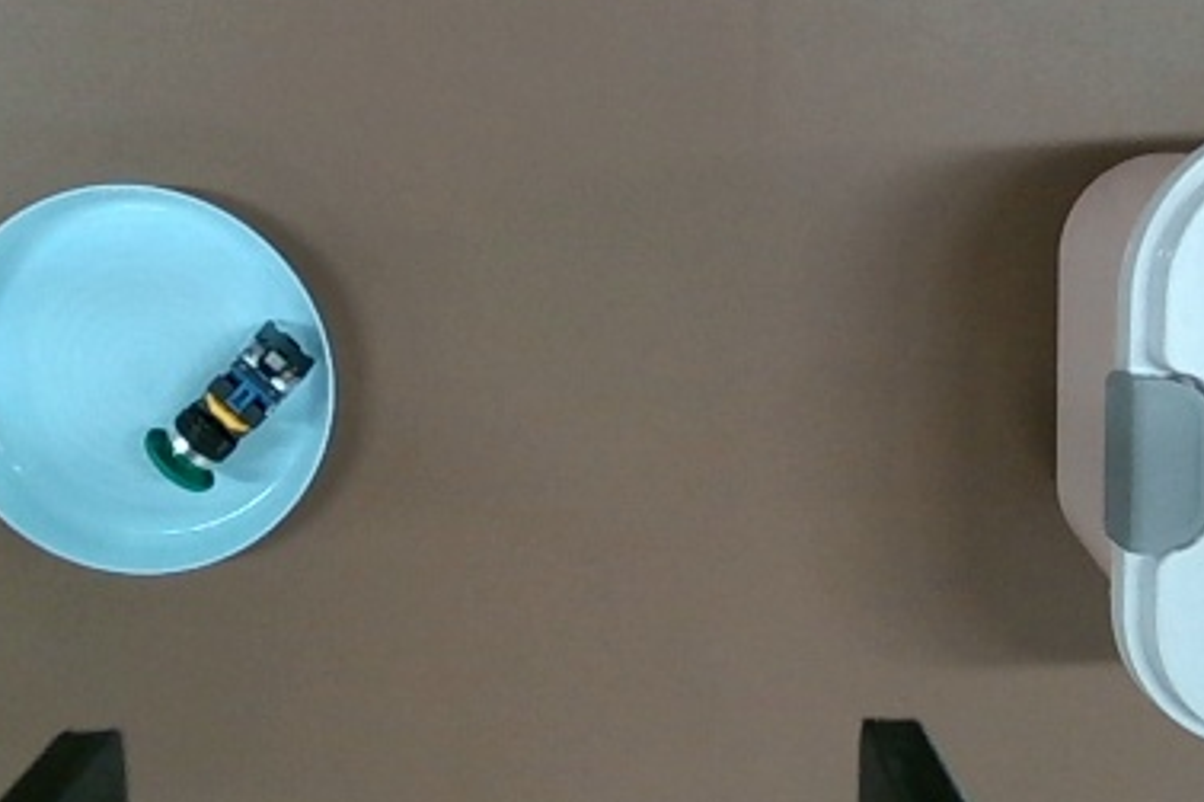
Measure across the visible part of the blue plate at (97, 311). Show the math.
Actual span: about 17.9 cm
Edges: (0, 514), (266, 247)
Span in the image = sqrt((266 - 0)^2 + (514 - 247)^2) = 377 px
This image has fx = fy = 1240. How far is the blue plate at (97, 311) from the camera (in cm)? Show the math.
Depth = focal length * actual span / span in the image = 1240 * 17.9 / 377 = 58.9 cm
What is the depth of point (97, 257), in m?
0.576
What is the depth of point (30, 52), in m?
0.563
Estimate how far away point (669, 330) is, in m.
0.586
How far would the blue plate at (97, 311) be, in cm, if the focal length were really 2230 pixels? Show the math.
Depth = focal length * actual span / span in the image = 2230 * 17.9 / 377 = 105.9 cm
